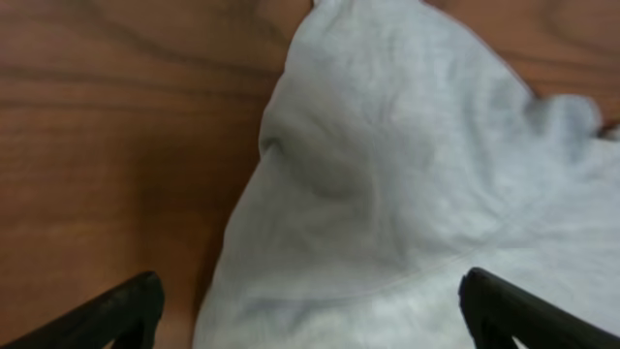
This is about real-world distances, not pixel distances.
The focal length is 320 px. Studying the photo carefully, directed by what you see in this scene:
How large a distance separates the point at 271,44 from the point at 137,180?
10.2 centimetres

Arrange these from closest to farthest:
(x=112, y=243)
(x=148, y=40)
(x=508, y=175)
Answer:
(x=112, y=243), (x=148, y=40), (x=508, y=175)

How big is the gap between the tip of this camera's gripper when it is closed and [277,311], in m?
0.066

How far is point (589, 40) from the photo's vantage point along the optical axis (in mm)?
221

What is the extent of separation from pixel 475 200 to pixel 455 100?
2.43 inches

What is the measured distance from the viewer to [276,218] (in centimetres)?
15.9

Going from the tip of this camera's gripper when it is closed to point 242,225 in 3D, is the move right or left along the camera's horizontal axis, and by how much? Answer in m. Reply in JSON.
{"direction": "left", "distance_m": 0.033}

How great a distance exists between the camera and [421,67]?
0.632 ft

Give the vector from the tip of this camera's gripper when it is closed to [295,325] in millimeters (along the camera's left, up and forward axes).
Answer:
(7, -39, 56)

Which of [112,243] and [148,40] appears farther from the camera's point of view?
[148,40]

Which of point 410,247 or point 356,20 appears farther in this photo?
point 356,20

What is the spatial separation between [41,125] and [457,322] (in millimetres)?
231

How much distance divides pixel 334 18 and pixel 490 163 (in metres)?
0.127

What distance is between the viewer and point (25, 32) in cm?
15.6

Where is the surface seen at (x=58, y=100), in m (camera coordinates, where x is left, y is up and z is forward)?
(0.124, 0.037, 0.152)

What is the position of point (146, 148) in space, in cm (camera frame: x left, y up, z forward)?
(8.2, 1.3, 15.5)

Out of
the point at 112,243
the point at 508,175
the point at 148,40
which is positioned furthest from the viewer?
the point at 508,175

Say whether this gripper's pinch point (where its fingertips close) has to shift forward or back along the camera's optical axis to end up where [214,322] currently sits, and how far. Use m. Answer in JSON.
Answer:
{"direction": "forward", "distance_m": 0.050}

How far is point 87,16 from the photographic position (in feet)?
0.534

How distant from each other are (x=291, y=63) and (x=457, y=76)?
0.344 feet

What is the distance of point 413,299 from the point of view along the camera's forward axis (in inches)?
6.43

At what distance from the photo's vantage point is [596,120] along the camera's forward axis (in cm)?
20.8

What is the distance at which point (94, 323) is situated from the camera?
2.60 inches

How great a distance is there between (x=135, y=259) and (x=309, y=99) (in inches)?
4.65

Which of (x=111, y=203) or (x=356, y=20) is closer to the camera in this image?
(x=111, y=203)

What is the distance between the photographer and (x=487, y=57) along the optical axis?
203mm

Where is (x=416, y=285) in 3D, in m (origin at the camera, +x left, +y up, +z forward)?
(-0.055, -0.058, 0.165)
